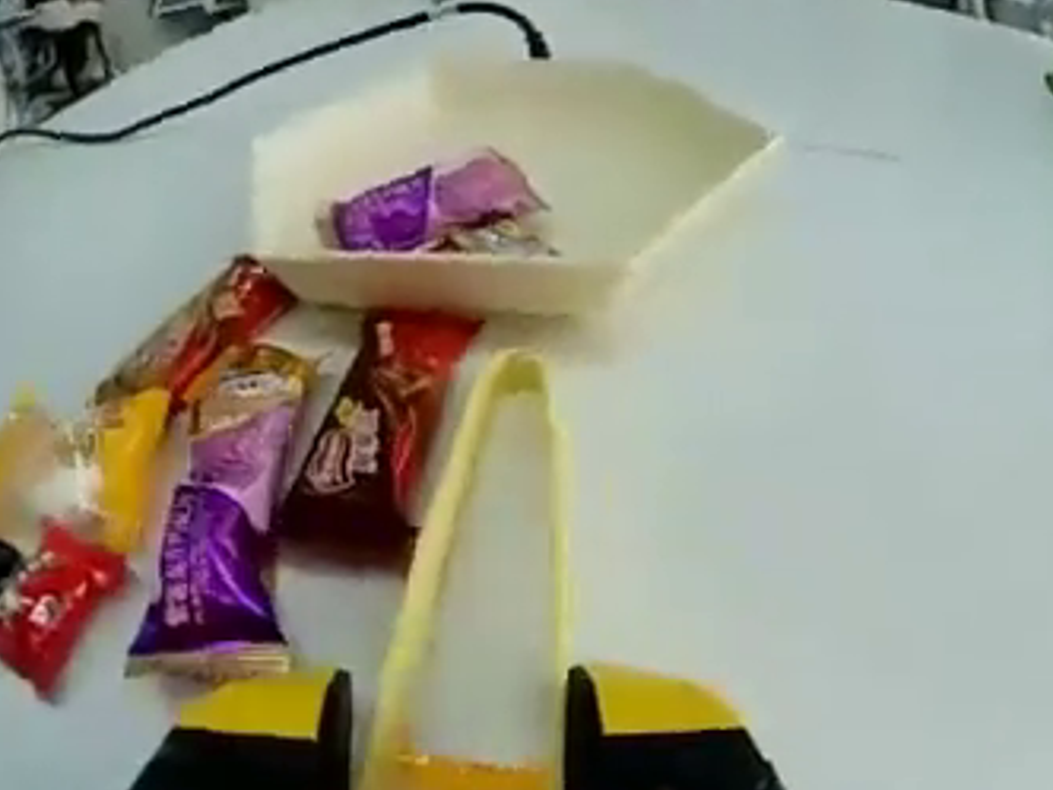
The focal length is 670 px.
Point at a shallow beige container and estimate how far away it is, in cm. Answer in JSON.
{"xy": [632, 153], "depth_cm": 27.2}
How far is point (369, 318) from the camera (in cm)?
20.9
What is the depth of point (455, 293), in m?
0.20
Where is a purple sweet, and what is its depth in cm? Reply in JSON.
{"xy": [407, 214], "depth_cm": 23.2}
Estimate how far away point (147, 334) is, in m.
0.24
